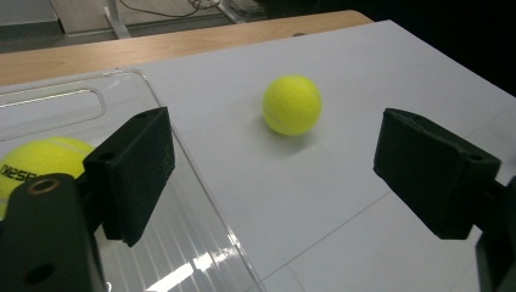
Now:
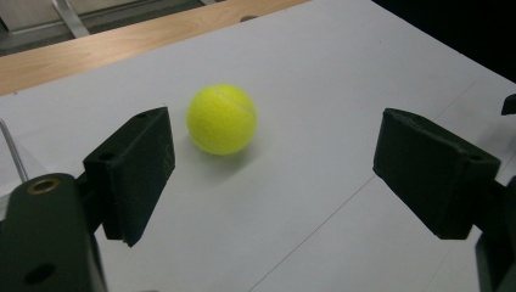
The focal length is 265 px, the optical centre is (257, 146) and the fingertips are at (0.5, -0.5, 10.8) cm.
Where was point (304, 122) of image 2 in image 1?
[354, 121]
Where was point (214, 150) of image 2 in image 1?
[285, 128]
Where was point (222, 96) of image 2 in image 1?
[299, 83]
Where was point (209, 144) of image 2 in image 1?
[284, 121]
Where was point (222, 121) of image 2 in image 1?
[299, 102]
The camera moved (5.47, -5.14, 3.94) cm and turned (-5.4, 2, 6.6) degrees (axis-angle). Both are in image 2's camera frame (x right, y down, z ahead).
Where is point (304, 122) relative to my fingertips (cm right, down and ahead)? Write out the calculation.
In image 1: (354, 121)
Lens distortion: small
Without the rotation = (354, 121) rotated by (5.4, -2, -6.6) degrees = (340, 85)
Disparity in y = 85 - 122 = -37 px
Pixels from centre = 85 - 146 = -61 px
Depth = (focal length · move down - pixels from centre · move ahead) / disparity = (265 · (-5.14) - (-61) · 3.94) / (-37) = (-1362.1 - (-240.34)) / (-37) = -1121.76 / (-37) = 30.3 cm
Right of the camera = (x - centre x) · depth / focal length = (304 - 257) · 30.3 / 265 = 5.4 cm
Down from the camera = (y - centre y) · depth / focal length = (122 - 146) · 30.3 / 265 = -2.7 cm
Offset = (right, down, depth) - fingertips = (5.4, -2.7, 30.3) - (0.5, -0.5, 10.8) = (4.9, -2.2, 19.5) cm
Would the fingertips close on that exact spot? no
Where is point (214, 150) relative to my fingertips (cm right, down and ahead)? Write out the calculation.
In image 1: (285, 128)
Lens distortion: small
Without the rotation = (285, 128) rotated by (5.4, -2, -6.6) degrees = (272, 100)
Disparity in x = 272 - 214 = 58 px
Pixels from centre = 272 - 257 = 15 px
Depth = (focal length · move right - pixels from centre · move ahead) / disparity = (265 · 5.47 - 15 · 3.94) / 58 = (1449.55 - 59.1) / 58 = 1390.45 / 58 = 24.0 cm
Right of the camera = (x - centre x) · depth / focal length = (214 - 257) · 24.0 / 265 = -3.9 cm
Down from the camera = (y - centre y) · depth / focal length = (150 - 146) · 24.0 / 265 = 0.4 cm
Offset = (right, down, depth) - fingertips = (-3.9, 0.4, 24.0) - (0.5, -0.5, 10.8) = (-4.4, 0.9, 13.2) cm
Would the fingertips close on that exact spot? no
